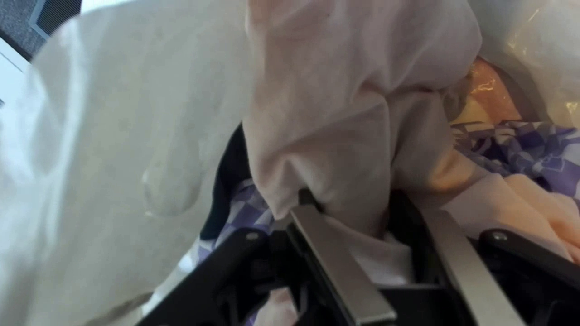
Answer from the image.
**Question:** Tell me the distance from the viewpoint to point (x=461, y=145). No need to be exact. Reply in plain English.
**Answer:** The camera is 190 mm from point (x=461, y=145).

**Question:** Range to point (x=379, y=55)? No need to be exact. Reply in plain English.
**Answer:** Point (x=379, y=55) sits about 118 mm away.

**Question:** Tell me the depth offset from point (x=233, y=260) to point (x=492, y=116). No need to be exact. Reply in plain English.
**Answer:** Point (x=492, y=116) sits 90 mm further back.

**Question:** Tell me how far into the scene point (x=281, y=104) sits, measured from the camera. No need to be exact. Reply in plain English.
**Answer:** It's about 124 mm away.

**Question:** depth of point (x=234, y=307)
No need to be exact. Reply in plain English.
**Answer:** Estimated at 97 mm.

**Question:** Now find how far point (x=411, y=256) is from point (x=461, y=145). No need to be exact. Reply in plain English.
**Answer:** Close to 92 mm.

**Question:** Range to point (x=411, y=256)? No need to be exact. Reply in plain English.
**Answer:** It's 130 mm away.

